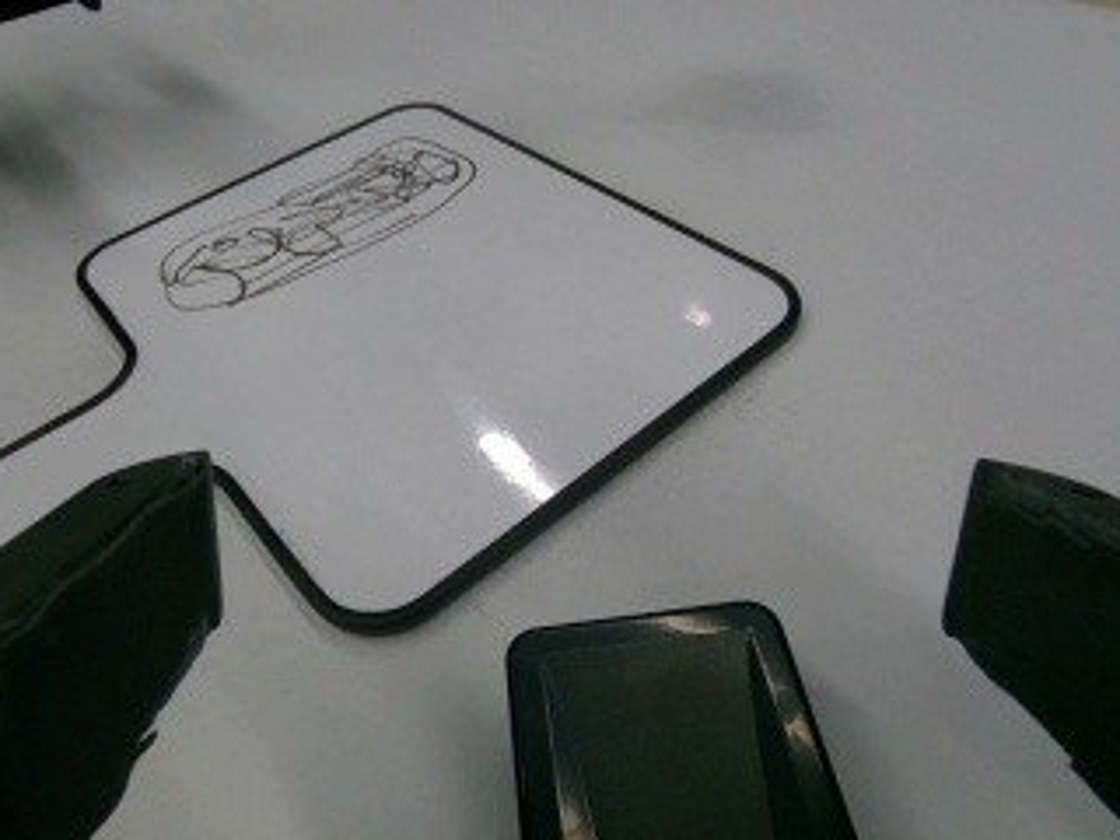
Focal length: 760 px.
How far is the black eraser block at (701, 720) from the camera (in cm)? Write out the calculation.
Real size ≈ 4.7 cm
Endpoints: (512, 720), (813, 720)
Apparent size = 813 − 512 = 301 px
Distance = focal length × real size ÷ apparent size = 760 × 4.7 ÷ 301 = 11.9 cm
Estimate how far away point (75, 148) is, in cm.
34.9
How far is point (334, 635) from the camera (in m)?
0.167
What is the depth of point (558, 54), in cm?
34.9
